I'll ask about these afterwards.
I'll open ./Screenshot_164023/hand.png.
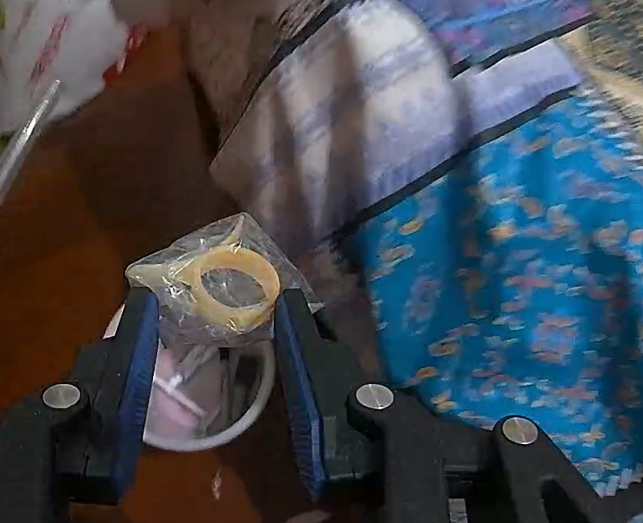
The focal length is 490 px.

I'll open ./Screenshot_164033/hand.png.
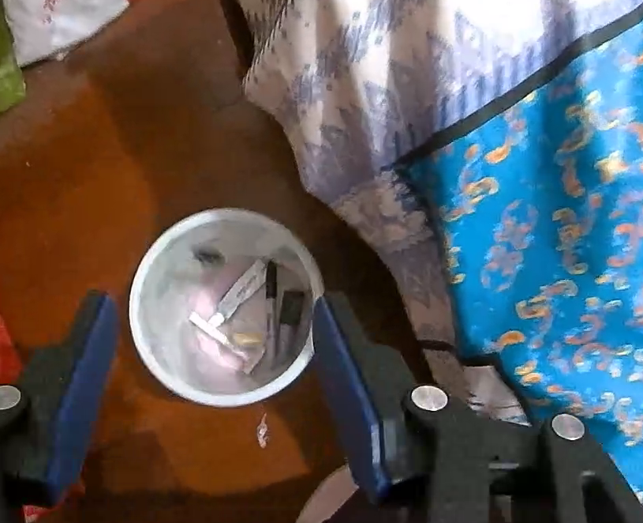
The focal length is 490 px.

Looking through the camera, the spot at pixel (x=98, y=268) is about 65 centimeters away.
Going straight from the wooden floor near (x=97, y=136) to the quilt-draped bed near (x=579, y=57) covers 69 centimeters.
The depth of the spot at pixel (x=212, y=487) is 60 centimeters.
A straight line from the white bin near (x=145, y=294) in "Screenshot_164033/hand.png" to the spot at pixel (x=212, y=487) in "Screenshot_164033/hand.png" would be 31 centimeters long.
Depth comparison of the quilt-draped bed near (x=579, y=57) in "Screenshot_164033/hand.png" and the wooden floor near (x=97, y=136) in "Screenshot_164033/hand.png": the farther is the wooden floor.
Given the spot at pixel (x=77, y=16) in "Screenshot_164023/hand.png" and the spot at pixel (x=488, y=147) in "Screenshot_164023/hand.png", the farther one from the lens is the spot at pixel (x=77, y=16) in "Screenshot_164023/hand.png".
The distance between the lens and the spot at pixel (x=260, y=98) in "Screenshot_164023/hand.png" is 30 centimeters.
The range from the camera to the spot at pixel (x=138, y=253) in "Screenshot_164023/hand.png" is 72 centimeters.
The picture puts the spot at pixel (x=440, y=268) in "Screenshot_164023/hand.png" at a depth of 29 centimeters.
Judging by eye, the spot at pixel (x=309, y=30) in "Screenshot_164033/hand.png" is 24 centimeters from the camera.
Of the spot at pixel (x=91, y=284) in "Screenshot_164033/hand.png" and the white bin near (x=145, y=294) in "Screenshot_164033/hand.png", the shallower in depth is the white bin near (x=145, y=294) in "Screenshot_164033/hand.png".
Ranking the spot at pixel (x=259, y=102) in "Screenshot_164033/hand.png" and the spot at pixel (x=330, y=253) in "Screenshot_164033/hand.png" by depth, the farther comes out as the spot at pixel (x=330, y=253) in "Screenshot_164033/hand.png".
